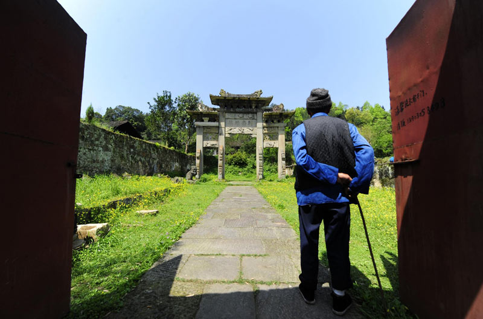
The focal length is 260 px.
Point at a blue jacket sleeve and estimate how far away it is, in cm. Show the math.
Pixel: (361, 162)
Edges: (354, 125), (364, 193)
Span in pixels = √((364 − 354)² + (193 − 125)²) = 69 px
Actual span ≈ 51.0 cm
Depth = focal length × actual span ÷ span in pixels = 260 × 51.0 ÷ 69 = 192.2 cm
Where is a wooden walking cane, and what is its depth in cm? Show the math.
Pixel: (370, 249)
Edges: (354, 194), (386, 315)
Span in pixels = √((386 − 354)² + (315 − 194)²) = 125 px
Actual span ≈ 94.2 cm
Depth = focal length × actual span ÷ span in pixels = 260 × 94.2 ÷ 125 = 195.9 cm
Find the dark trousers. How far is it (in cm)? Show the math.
Pixel: (332, 243)
Edges: (323, 203), (332, 287)
Span in pixels = √((332 − 323)² + (287 − 203)²) = 84 px
Actual span ≈ 62.6 cm
Depth = focal length × actual span ÷ span in pixels = 260 × 62.6 ÷ 84 = 193.8 cm
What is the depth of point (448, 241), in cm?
152.3
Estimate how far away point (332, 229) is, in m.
1.899
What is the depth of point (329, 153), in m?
1.965
